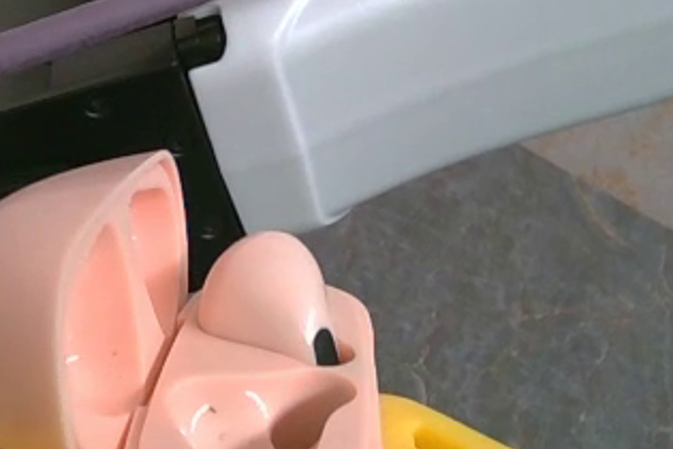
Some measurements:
Of the two, the salmon-pink earbud at column 263, row 298 and the case lid at column 65, row 283, which one is farther back?
=> the salmon-pink earbud
For the salmon-pink earbud at column 263, row 298, is its width over 2.9 cm? Write 1 for yes and 0 for no.
=> 0
